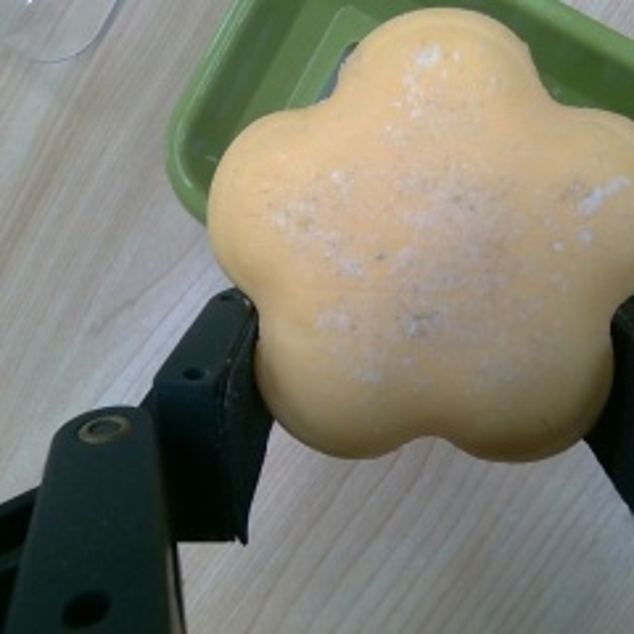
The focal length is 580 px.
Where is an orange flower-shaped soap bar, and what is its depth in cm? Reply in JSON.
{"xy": [445, 212], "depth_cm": 6.1}
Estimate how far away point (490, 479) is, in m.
0.182
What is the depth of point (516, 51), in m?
0.063
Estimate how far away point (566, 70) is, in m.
0.149
